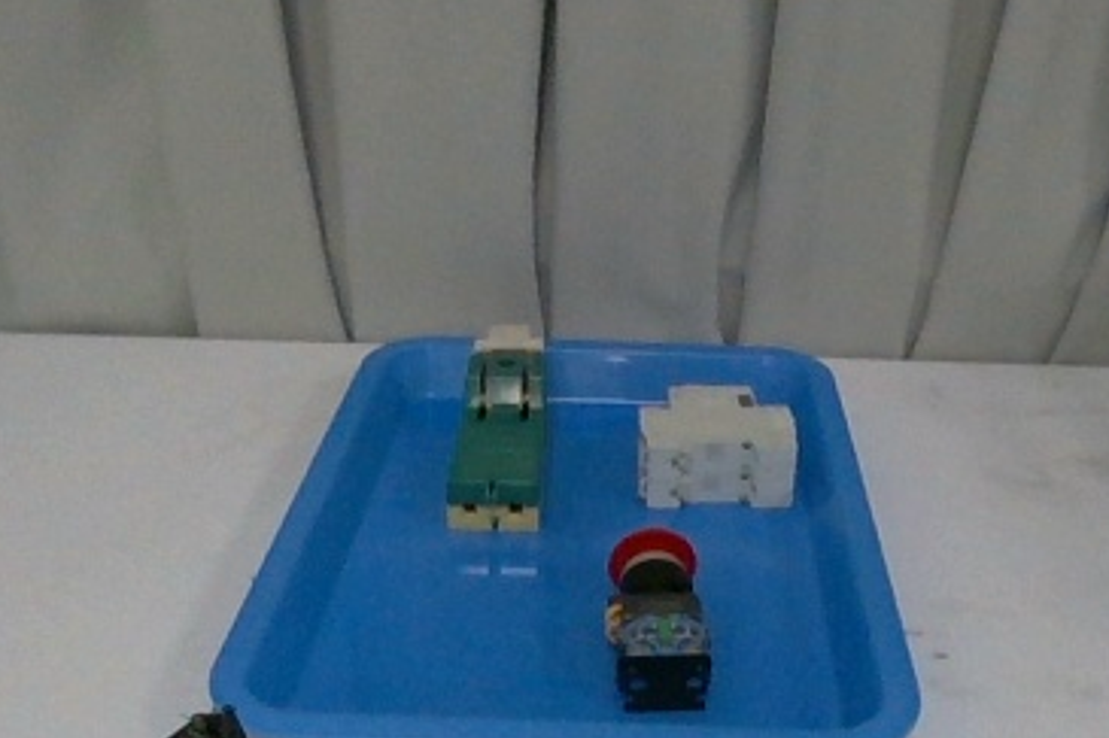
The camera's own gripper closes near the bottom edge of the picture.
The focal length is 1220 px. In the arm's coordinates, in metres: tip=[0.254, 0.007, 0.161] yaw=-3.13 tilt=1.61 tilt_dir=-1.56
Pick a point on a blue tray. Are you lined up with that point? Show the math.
Blue tray: at (399, 621)
Going straight down, the gripper lands: below the image
Offset right in the image: about -0.094 m
Offset up in the image: about 0.359 m
Image right, in the arm's axes = (cos(yaw), sin(yaw)) = (cos(-3.13), sin(-3.13)) = (-1.000, -0.012)
Image up, in the arm's axes = (-sin(yaw), cos(yaw)) = (0.012, -1.000)
Move = offset right * image right + offset up * image up = -0.094 * (-1.000, -0.012) + 0.359 * (0.012, -1.000) = (0.098, -0.358) m
Target = tip + move = (0.254, 0.007) + (0.098, -0.358) = (0.352, -0.351) m
Length of the move = sqrt(0.098^2 + (-0.358)^2) = 0.371 m
Lined up (within 0.02 m)? 0.371 >= 0.02, so no
